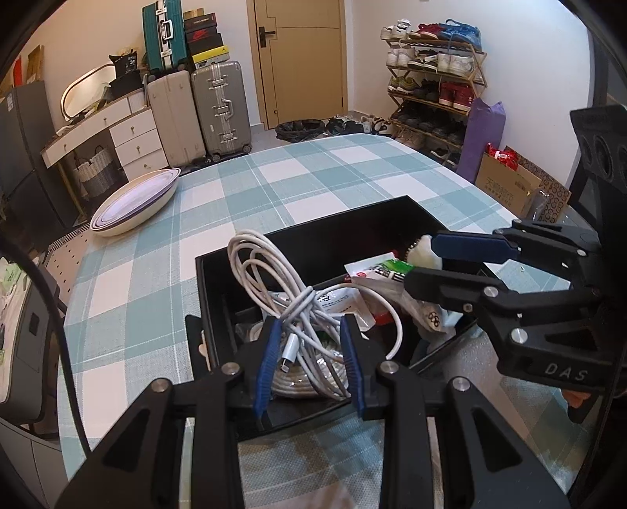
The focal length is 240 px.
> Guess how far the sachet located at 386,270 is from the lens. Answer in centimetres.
Estimated at 16.6 centimetres.
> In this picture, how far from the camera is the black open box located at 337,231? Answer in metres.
It's about 0.184 metres away.
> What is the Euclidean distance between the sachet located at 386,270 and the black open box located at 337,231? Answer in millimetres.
Just about 48 millimetres.
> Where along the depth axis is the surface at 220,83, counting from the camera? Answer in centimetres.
It's roughly 118.4 centimetres from the lens.
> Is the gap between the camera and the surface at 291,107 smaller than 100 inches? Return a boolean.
true
